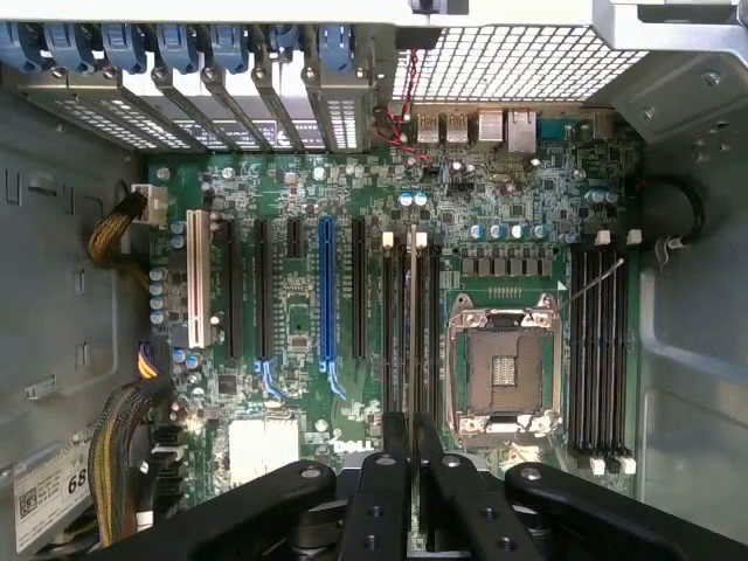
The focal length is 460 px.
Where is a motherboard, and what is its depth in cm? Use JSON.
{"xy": [336, 291], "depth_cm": 30.0}
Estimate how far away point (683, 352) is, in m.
0.267
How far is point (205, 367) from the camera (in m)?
0.302
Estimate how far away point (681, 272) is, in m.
0.270
